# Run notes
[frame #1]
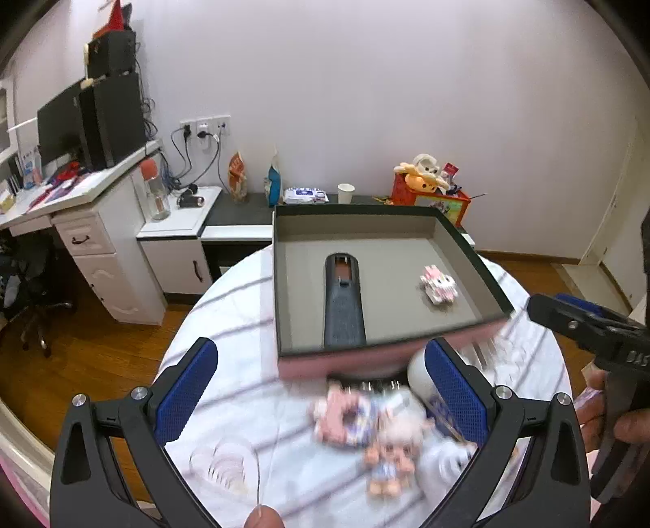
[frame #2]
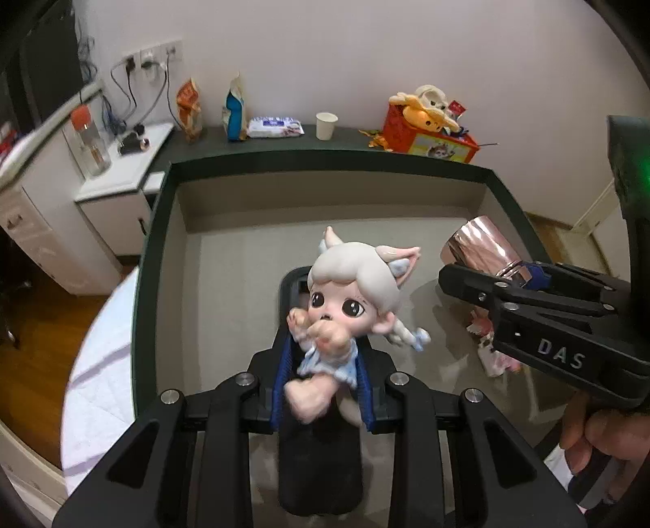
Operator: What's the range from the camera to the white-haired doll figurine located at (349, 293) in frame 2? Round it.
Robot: roughly 10 cm
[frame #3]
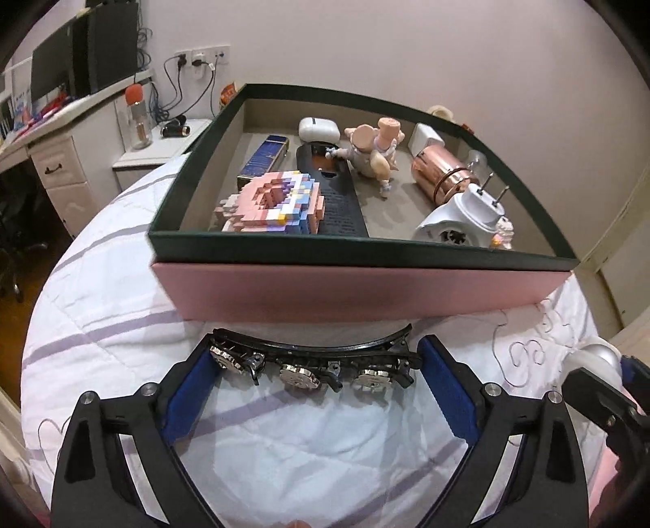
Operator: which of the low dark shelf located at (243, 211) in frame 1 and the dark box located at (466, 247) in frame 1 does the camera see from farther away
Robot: the low dark shelf
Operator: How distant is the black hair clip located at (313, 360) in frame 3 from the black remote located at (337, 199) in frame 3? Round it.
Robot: roughly 11 cm
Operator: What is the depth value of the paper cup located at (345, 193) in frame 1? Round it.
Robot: roughly 106 cm
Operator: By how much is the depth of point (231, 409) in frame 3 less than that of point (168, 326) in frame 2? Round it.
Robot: 2 cm
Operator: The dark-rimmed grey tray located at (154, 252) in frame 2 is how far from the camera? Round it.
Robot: roughly 11 cm
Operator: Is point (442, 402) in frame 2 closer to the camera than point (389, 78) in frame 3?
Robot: yep
